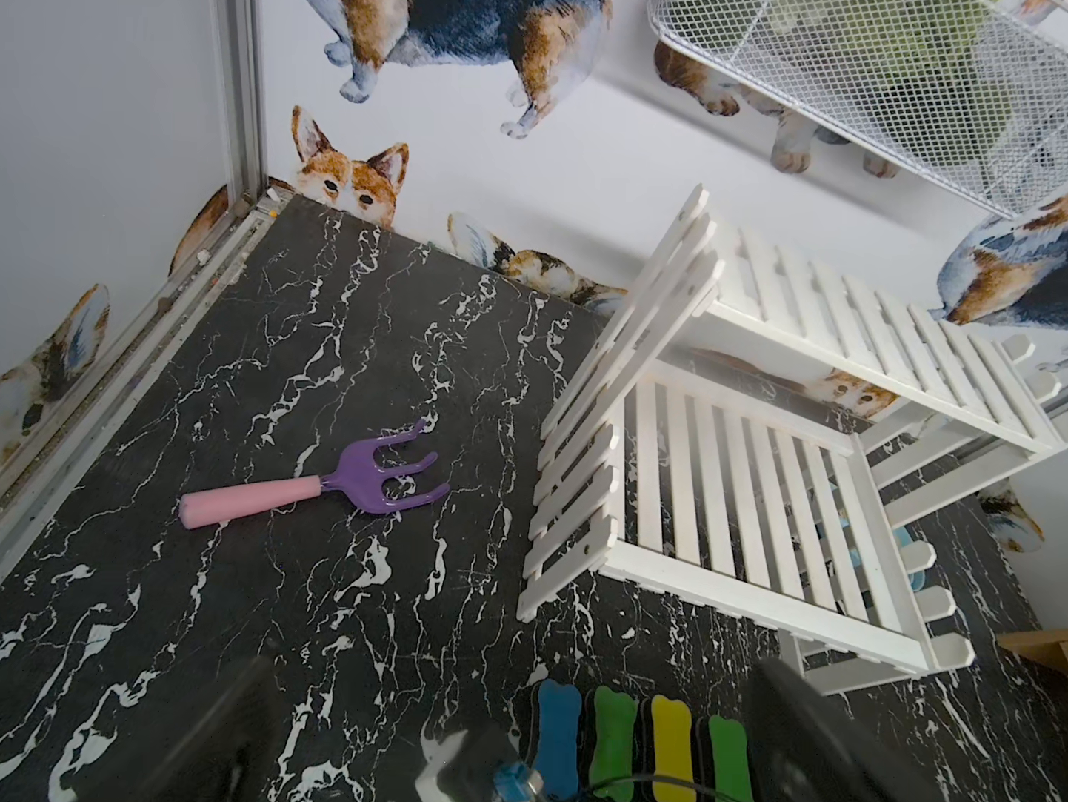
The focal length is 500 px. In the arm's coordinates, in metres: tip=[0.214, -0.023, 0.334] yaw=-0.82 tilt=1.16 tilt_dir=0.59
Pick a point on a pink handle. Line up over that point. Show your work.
Pink handle: pixel (260, 499)
Where the gripper would land: (348, 782)
Error right in the image: about -0.106 m
Error up in the image: about 0.173 m
Image right, in the arm's axes = (cos(yaw), sin(yaw)) = (cos(-0.82), sin(-0.82)) = (0.682, -0.731)
Image up, in the arm's axes = (-sin(yaw), cos(yaw)) = (0.731, 0.682)
Move = error right * image right + error up * image up = -0.106 * (0.682, -0.731) + 0.173 * (0.731, 0.682) = (0.054, 0.195) m
Goal = tip + move = (0.214, -0.023) + (0.054, 0.195) = (0.268, 0.172) m
Length of the move = sqrt(0.054^2 + 0.195^2) = 0.202 m
Lined up before moving (within 0.02 m)? 0.202 >= 0.02, so no
